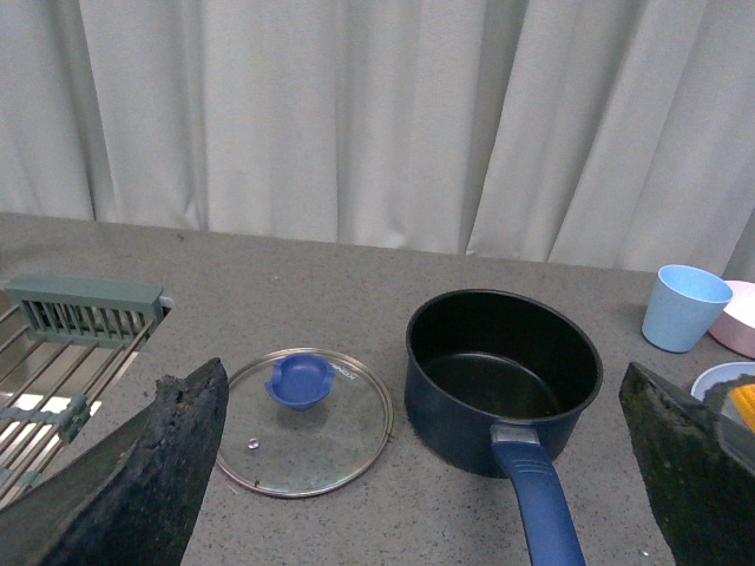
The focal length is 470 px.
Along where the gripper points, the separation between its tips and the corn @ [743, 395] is 225 mm.
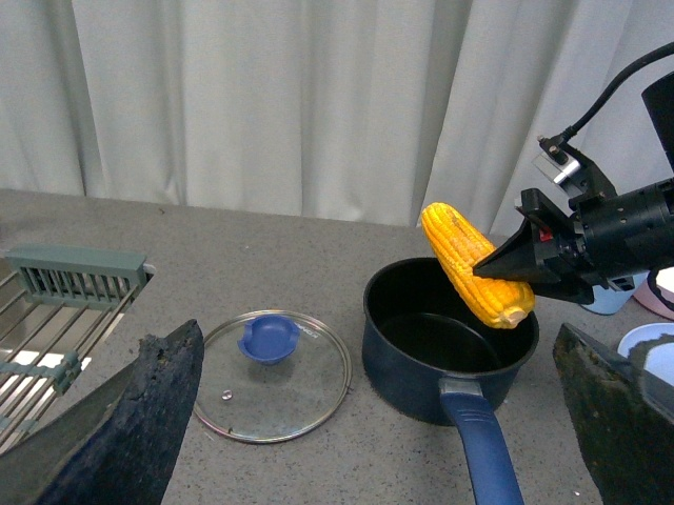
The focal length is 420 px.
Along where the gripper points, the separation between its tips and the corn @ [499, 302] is 193 mm.
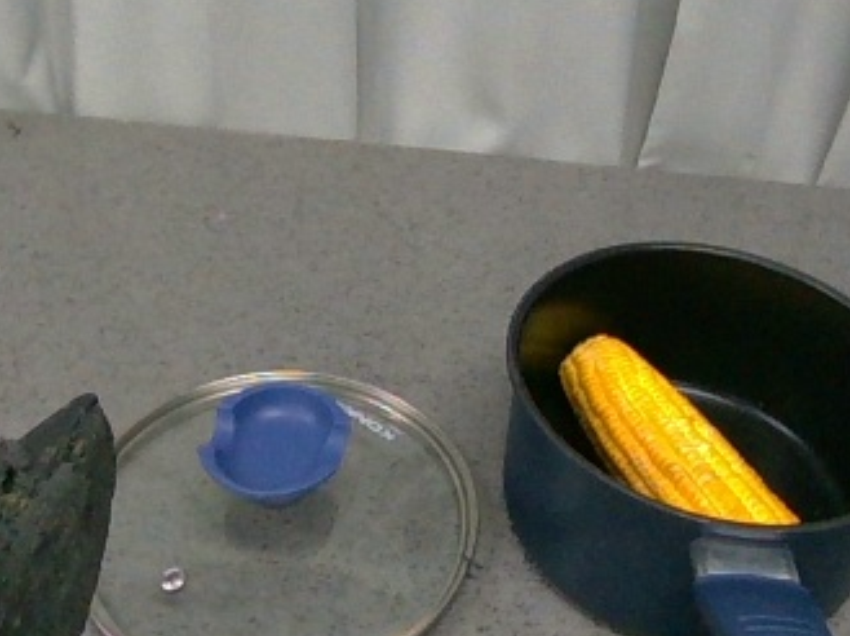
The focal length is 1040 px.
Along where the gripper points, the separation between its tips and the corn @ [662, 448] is 234 mm.
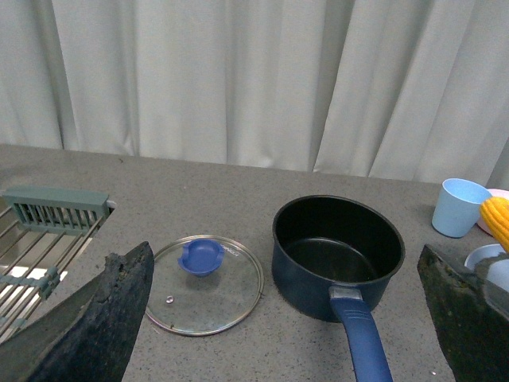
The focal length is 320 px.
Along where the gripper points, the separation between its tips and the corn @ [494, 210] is 242 mm.
